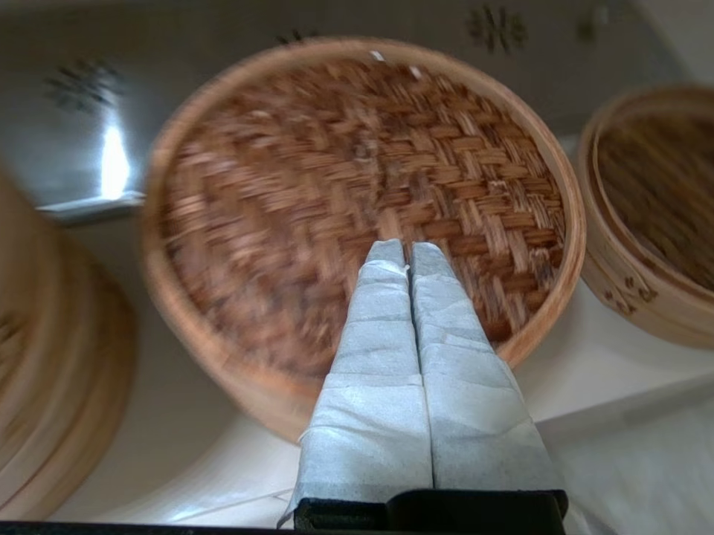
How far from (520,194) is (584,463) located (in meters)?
0.278

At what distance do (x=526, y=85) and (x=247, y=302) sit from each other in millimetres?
479

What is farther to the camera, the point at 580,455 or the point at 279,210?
the point at 580,455

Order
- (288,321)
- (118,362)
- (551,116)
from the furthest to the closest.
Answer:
(551,116) > (118,362) > (288,321)

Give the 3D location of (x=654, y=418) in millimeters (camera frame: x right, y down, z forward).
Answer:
(281, 143, 450)

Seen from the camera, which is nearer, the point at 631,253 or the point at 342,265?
the point at 342,265

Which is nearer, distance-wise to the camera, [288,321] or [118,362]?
[288,321]

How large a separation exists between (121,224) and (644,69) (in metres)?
0.648

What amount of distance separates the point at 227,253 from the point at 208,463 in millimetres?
201

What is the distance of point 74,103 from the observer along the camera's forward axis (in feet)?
1.825

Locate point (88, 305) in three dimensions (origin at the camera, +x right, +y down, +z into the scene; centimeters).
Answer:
(-19.3, 2.7, 34.9)

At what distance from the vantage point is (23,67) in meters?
0.572

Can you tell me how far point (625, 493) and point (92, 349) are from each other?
461 mm

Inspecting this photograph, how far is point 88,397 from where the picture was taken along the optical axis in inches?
13.62

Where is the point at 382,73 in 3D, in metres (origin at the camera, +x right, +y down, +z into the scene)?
(0.019, -0.144, 0.363)

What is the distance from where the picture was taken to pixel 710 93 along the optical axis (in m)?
0.472

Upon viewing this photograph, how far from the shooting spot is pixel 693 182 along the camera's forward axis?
0.475m

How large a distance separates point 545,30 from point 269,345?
1.935 feet

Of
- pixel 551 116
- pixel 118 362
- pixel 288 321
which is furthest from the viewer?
pixel 551 116

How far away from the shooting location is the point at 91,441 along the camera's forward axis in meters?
0.362

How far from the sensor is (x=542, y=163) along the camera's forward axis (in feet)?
1.073

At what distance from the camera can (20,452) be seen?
0.293 m

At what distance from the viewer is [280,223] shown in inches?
11.47
